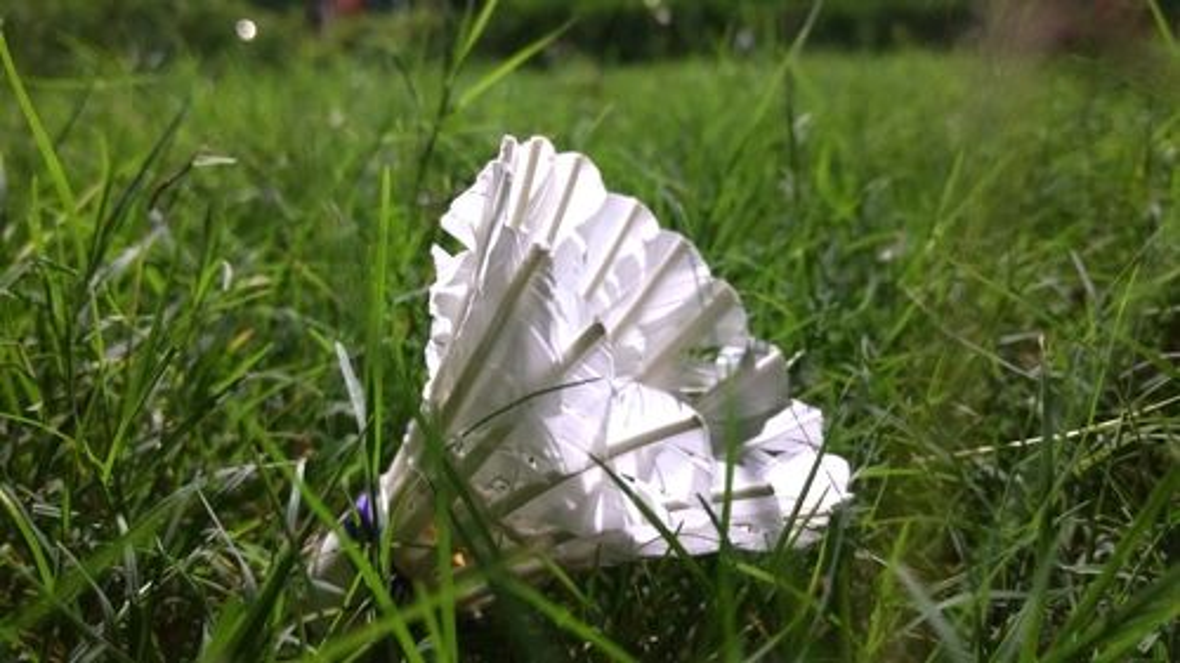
For a two-finger grasp, how wide is the shuttlecock at (x=595, y=388)?
[1] 31 millimeters [2] 66 millimeters

2

Find the distance between the shuttlecock at (x=595, y=388) and the camera.
[1] 293 millimeters [2] 143 millimeters

1

